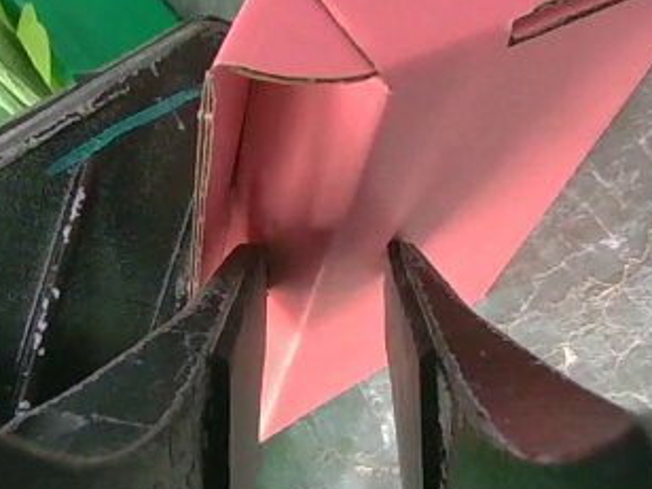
**Question:** From this vantage point, how far off is pixel (259, 276) (cm)? Use a full sentence.
**Answer:** Pixel (259, 276) is at a depth of 13.3 centimetres.

**Question:** Estimate depth: pixel (623, 111). I need it in cm. Use a full sentence.
**Answer:** From where the picture was taken, pixel (623, 111) is about 16.9 centimetres away.

**Question:** Distance from pixel (621, 32) to pixel (623, 111) (cm)? Use a full sentence.
**Answer:** Pixel (623, 111) and pixel (621, 32) sit about 3.9 centimetres from each other.

**Question:** Distance of pixel (259, 276) relative to pixel (89, 136) (cm)? Use a full sentence.
**Answer:** Pixel (89, 136) and pixel (259, 276) are 4.2 centimetres apart.

**Question:** Taking 9.3 centimetres as the threshold, is pixel (619, 53) beyond it from the camera? Write 1 for yes and 0 for no.
**Answer:** 1

**Question:** Where along the depth axis is pixel (89, 136), counting from the camera (cm)? Use a full sentence.
**Answer:** From the viewpoint of this photo, pixel (89, 136) is 14.6 centimetres away.

**Question:** How far apart, point to point, are pixel (619, 53) and pixel (104, 346) (cm)? Use a full sentence.
**Answer:** In the real scene, pixel (619, 53) and pixel (104, 346) are separated by 10.6 centimetres, point to point.

**Question:** How far into the scene is pixel (104, 346), counting from the camera (cm)? Use a full sentence.
**Answer:** The depth at pixel (104, 346) is 15.4 centimetres.

